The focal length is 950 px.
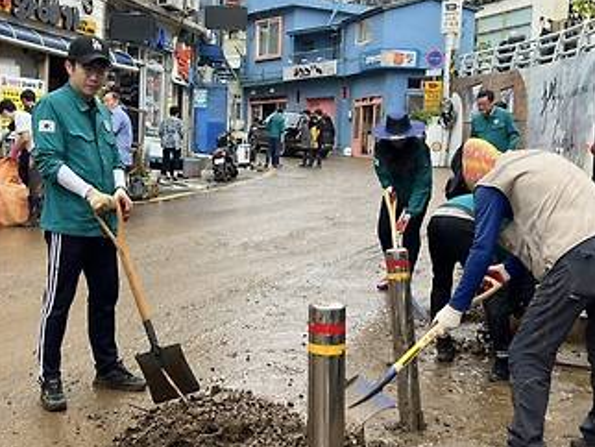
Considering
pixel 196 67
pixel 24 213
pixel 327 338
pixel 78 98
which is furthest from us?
pixel 196 67

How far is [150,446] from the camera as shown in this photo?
3858 mm

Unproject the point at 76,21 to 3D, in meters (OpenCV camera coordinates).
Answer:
(-4.79, -4.38, 20.57)

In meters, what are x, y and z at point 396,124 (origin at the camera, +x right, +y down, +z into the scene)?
(0.76, -0.76, 7.47)

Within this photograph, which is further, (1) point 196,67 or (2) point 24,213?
(1) point 196,67

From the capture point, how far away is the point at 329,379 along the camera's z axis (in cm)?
278

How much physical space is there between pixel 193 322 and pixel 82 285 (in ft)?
5.77

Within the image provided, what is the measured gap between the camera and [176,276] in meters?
8.93

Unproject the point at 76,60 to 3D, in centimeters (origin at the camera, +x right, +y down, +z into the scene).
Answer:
(-115, -85, 493)

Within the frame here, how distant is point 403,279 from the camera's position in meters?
4.89

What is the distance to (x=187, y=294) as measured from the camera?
8056 millimetres

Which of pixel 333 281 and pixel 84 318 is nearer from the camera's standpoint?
pixel 84 318

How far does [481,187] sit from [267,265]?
563 centimetres

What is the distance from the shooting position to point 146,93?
24838 mm

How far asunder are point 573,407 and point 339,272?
4.30 meters

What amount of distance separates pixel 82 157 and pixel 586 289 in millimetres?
2610

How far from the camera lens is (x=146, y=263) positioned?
31.7ft

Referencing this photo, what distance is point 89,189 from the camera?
15.8 ft

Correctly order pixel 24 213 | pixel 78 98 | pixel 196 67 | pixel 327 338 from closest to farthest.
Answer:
1. pixel 327 338
2. pixel 78 98
3. pixel 24 213
4. pixel 196 67

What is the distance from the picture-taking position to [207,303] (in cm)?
772

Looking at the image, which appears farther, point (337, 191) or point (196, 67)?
point (196, 67)

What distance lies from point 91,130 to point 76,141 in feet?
0.38

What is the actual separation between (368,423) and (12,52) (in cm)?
1508
